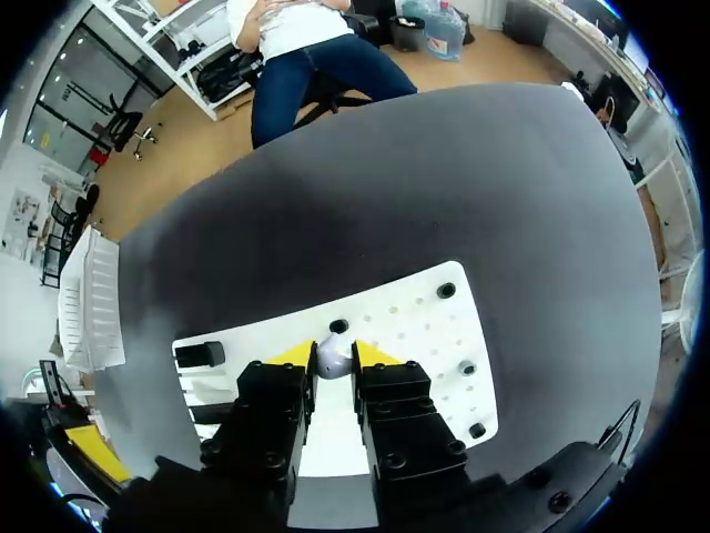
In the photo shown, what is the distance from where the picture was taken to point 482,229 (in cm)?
16.7

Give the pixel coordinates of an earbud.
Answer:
(332, 354)

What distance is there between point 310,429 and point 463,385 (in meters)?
0.127

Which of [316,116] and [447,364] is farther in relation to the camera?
[316,116]

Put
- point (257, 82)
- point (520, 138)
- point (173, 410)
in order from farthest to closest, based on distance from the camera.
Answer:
point (257, 82) → point (173, 410) → point (520, 138)

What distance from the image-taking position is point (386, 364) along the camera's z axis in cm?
9.0

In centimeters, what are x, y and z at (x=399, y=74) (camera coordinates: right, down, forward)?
(18.8, -59.6, 57.3)

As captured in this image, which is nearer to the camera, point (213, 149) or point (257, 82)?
point (257, 82)

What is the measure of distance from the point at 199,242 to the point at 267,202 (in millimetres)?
96

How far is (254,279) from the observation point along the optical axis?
0.661 feet

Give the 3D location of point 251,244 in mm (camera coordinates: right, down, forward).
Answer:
(-85, -13, 210)

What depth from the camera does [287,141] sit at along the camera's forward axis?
0.749 ft

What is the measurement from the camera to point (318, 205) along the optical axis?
20.2 cm

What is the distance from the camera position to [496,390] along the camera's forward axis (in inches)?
5.38

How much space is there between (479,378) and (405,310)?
8.2 cm

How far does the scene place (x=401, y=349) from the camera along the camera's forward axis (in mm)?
157

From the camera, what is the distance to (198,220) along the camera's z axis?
0.236m

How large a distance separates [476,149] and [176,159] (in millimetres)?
2081
